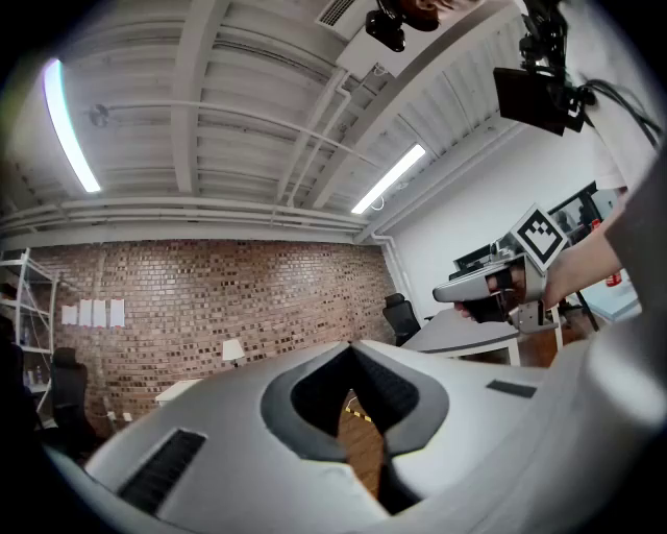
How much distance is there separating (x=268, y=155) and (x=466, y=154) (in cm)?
246.5

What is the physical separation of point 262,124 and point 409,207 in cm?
224.3

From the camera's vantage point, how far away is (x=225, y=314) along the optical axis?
143.6cm

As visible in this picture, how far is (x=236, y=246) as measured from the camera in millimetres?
1779

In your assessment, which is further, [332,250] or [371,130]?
[332,250]

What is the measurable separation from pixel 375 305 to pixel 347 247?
1.18 metres

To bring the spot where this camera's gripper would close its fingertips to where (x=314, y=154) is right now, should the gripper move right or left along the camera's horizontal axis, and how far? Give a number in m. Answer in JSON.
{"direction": "left", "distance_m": 0.269}

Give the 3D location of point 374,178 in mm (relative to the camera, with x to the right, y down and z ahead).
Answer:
(516, -1314, 2256)

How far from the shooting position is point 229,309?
148.3cm

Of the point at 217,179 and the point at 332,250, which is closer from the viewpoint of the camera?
the point at 217,179

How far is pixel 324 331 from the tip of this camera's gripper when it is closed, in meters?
2.12

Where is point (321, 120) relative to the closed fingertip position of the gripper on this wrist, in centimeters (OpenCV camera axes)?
(-20.7, -146.1, 111.7)

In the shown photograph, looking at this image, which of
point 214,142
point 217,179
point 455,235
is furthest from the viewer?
point 455,235

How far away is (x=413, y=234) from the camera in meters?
2.81

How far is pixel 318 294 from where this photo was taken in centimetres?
219.9

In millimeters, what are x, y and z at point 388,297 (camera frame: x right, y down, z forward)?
(697, 524, 2262)

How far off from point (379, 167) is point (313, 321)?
235.1 centimetres

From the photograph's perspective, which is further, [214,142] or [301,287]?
[301,287]

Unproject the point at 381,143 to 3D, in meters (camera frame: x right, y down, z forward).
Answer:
(0.502, -1.489, 1.646)

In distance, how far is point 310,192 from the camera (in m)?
2.13

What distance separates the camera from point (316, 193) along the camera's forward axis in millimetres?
2001

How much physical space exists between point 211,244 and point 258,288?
0.82m

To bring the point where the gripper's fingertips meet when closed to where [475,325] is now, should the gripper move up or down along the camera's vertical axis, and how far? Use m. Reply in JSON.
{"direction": "down", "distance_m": 0.365}

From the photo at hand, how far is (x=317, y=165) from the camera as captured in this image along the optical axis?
178.7cm

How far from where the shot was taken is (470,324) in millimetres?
866

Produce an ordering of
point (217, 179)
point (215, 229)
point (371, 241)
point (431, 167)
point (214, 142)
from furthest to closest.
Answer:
1. point (371, 241)
2. point (431, 167)
3. point (215, 229)
4. point (217, 179)
5. point (214, 142)

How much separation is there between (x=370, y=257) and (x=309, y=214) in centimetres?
163.1
